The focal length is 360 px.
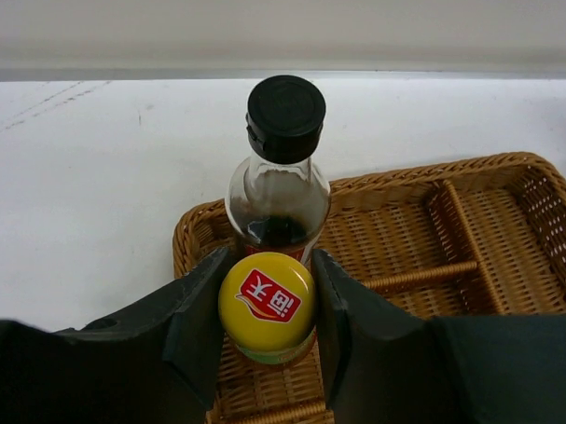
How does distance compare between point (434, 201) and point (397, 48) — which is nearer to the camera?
point (434, 201)

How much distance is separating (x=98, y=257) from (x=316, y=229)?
0.881 feet

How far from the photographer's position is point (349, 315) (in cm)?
7.9

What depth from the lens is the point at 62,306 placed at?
13.97 inches

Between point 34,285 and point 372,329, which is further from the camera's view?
point 34,285

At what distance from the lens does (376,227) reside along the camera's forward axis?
397 millimetres

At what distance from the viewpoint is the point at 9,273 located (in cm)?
36.6

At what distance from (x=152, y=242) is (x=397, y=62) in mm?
411

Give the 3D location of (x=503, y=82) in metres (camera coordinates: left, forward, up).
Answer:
(-0.309, 0.508, 0.182)

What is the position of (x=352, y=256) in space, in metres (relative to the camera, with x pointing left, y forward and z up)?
(-0.073, 0.383, -0.047)

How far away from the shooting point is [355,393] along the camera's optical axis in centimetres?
6.0

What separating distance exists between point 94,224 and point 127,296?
0.09 metres

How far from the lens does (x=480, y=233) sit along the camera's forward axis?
1.307 ft

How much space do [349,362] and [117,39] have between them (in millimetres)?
529

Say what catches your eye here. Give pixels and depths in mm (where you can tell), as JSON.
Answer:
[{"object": "tall clear black-capped bottle", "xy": [281, 174]}, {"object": "yellow-capped red bottle", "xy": [268, 304], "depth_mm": 110}]

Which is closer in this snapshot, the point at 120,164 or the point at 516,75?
the point at 120,164

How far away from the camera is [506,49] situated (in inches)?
19.82

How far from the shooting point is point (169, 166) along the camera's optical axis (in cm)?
42.6
